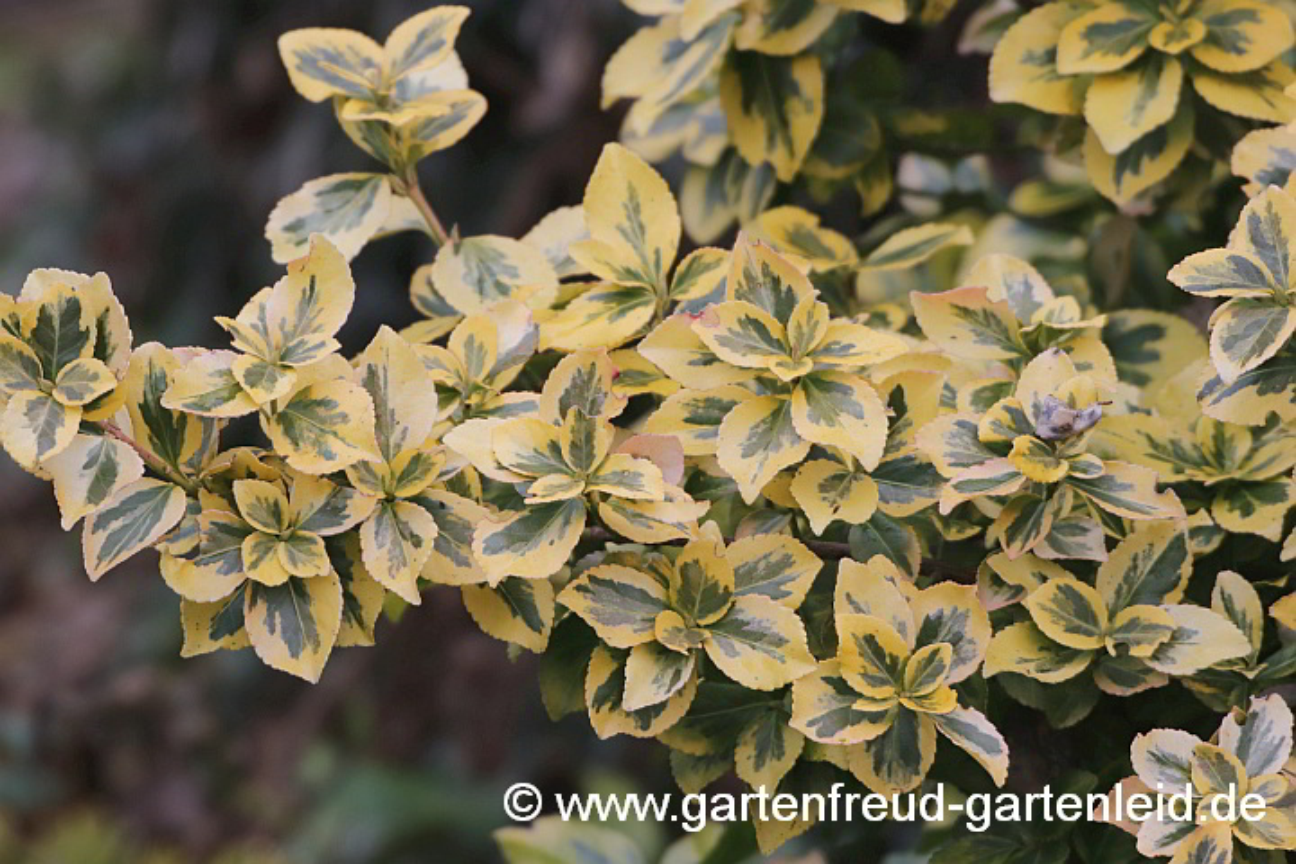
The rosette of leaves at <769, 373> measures 0.046 m across.
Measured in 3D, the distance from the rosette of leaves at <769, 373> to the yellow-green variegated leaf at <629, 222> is 0.058 m.
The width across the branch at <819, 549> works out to 0.003 m.
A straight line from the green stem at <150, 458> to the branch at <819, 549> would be 0.131 m long.
